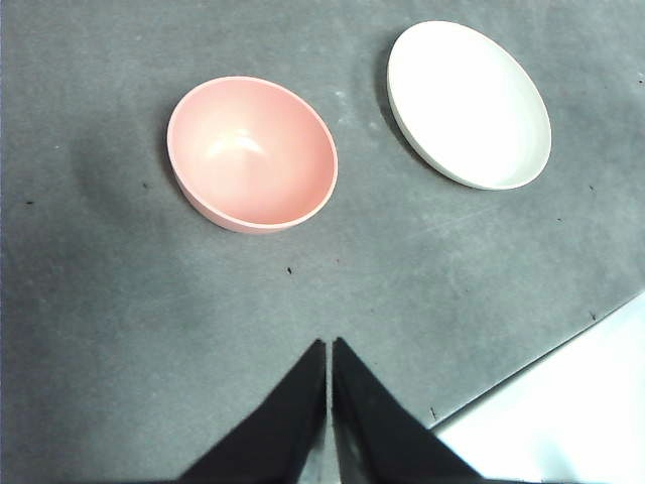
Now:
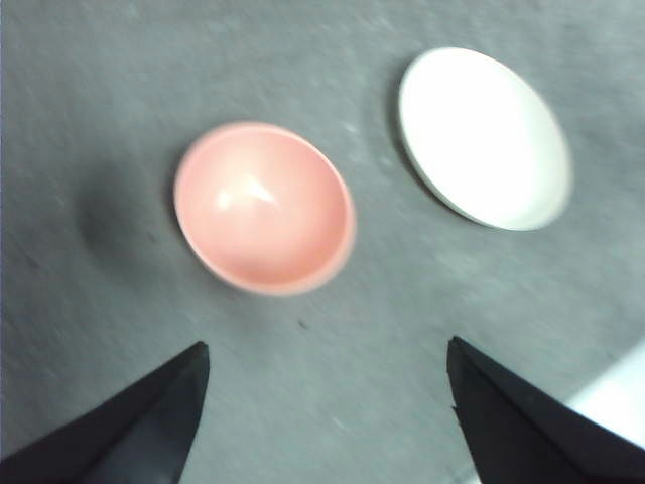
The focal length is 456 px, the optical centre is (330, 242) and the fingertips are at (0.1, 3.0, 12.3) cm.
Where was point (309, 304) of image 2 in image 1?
[296, 252]
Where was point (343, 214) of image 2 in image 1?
[331, 164]
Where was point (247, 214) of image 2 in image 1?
[237, 162]
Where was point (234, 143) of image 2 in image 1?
[223, 93]
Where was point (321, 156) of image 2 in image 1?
[309, 108]
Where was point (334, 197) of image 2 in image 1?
[321, 148]
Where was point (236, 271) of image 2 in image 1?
[227, 210]
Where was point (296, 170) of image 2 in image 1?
[285, 122]
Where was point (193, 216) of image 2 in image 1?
[184, 159]
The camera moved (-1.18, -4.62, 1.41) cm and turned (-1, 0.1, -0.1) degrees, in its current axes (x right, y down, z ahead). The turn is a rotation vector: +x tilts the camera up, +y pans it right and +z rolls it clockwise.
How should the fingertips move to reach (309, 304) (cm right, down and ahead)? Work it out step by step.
Match in image 1: (296, 252)
Lens distortion: small
Without the rotation = (296, 252) rotated by (1, -0.1, 0.1) degrees = (295, 244)
Disparity in y = 244 - 304 = -60 px
Pixels from centre = 244 - 242 = 2 px
Depth = (focal length · move down - pixels from centre · move ahead) / disparity = (456 · (-4.62) - 2 · 1.41) / (-60) = (-2106.72 - 2.82) / (-60) = -2109.54 / (-60) = 35.2 cm
Right of the camera = (x - centre x) · depth / focal length = (309 - 330) · 35.2 / 456 = -1.6 cm
Down from the camera = (y - centre y) · depth / focal length = (304 - 242) · 35.2 / 456 = 4.8 cm
Offset = (right, down, depth) - fingertips = (-1.6, 4.8, 35.2) - (0.1, 3.0, 12.3) = (-1.7, 1.8, 22.9) cm
If I closed now, would that point be between the fingertips? no
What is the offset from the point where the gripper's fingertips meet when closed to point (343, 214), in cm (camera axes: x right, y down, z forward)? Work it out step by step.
Match in image 1: (331, 164)
Lens distortion: small
Without the rotation = (331, 164) rotated by (1, -0.1, 0.1) degrees = (330, 156)
Disparity in y = 156 - 214 = -58 px
Pixels from centre = 156 - 242 = -86 px
Depth = (focal length · move down - pixels from centre · move ahead) / disparity = (456 · (-4.62) - (-86) · 1.41) / (-58) = (-2106.72 - (-121.26)) / (-58) = -1985.46 / (-58) = 34.2 cm
Right of the camera = (x - centre x) · depth / focal length = (343 - 330) · 34.2 / 456 = 1.0 cm
Down from the camera = (y - centre y) · depth / focal length = (214 - 242) · 34.2 / 456 = -2.1 cm
Offset = (right, down, depth) - fingertips = (1.0, -2.1, 34.2) - (0.1, 3.0, 12.3) = (0.9, -5.1, 21.9) cm
If I closed now, would that point be between the fingertips? no
